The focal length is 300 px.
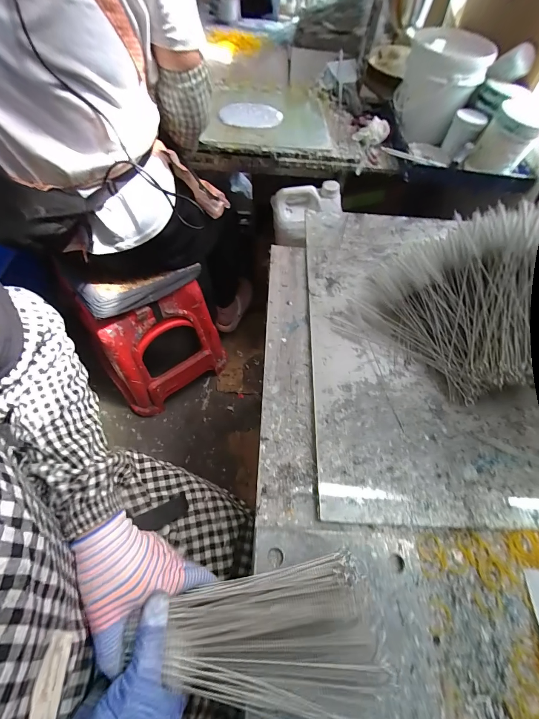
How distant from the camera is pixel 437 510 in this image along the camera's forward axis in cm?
37.3

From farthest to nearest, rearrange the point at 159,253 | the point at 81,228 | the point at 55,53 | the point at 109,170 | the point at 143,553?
the point at 159,253
the point at 81,228
the point at 109,170
the point at 55,53
the point at 143,553

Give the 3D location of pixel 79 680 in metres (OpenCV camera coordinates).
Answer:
(-0.169, 0.285, 0.271)

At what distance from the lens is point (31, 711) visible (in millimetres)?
194

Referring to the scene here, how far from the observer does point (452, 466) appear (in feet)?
1.316

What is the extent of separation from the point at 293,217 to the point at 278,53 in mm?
513

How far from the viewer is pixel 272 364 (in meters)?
0.476

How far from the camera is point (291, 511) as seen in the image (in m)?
0.378

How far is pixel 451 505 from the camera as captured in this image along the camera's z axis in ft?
1.237

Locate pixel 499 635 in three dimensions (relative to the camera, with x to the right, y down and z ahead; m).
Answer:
(0.247, 0.296, 0.327)

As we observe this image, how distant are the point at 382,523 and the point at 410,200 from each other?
0.869 m

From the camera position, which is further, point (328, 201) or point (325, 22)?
point (325, 22)

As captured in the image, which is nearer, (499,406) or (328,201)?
(499,406)

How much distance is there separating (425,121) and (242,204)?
897 millimetres

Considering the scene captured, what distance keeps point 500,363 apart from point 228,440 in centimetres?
86.1

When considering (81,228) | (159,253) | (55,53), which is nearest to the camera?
(55,53)

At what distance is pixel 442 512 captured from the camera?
1.224 feet

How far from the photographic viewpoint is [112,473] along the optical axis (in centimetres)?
32.5

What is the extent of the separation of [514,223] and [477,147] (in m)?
0.441

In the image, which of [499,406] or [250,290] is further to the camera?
[250,290]

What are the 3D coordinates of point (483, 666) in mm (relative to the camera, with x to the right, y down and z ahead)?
(220, 316, 314)

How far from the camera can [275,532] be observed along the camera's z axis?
14.31 inches

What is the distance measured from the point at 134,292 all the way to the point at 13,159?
11.70 inches
